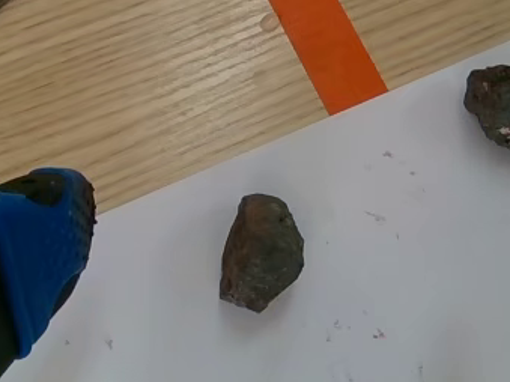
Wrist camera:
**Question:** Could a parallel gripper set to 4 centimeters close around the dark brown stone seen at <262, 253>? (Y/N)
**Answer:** Y.

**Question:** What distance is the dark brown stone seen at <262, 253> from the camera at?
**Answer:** 13.4 centimeters.

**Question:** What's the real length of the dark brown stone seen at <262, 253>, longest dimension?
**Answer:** 2.7 centimeters.

